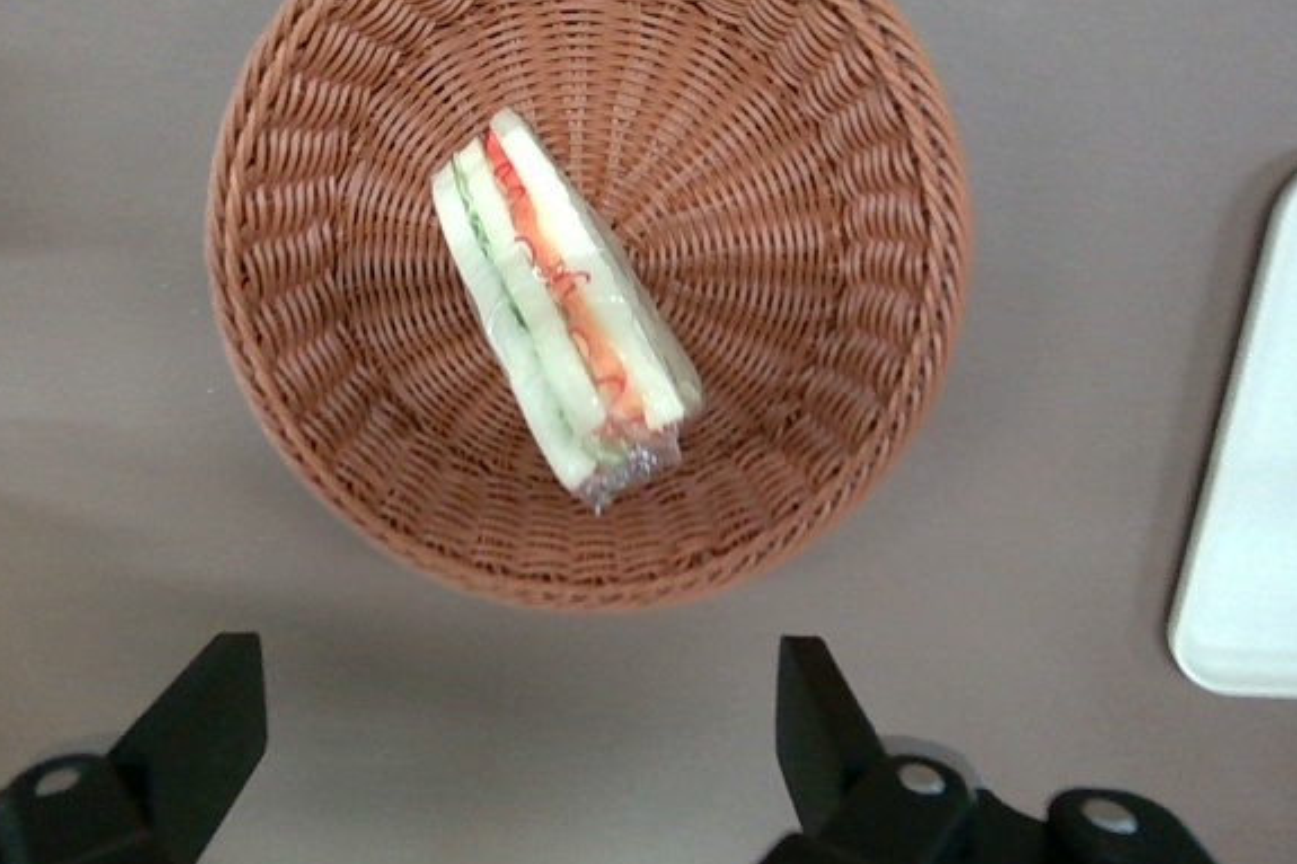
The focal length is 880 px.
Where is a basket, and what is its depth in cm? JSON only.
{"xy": [316, 86], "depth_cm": 33.6}
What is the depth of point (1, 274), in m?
0.400
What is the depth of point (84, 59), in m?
0.371
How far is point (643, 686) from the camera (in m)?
0.453
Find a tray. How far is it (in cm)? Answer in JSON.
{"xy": [1253, 515], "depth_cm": 41.3}
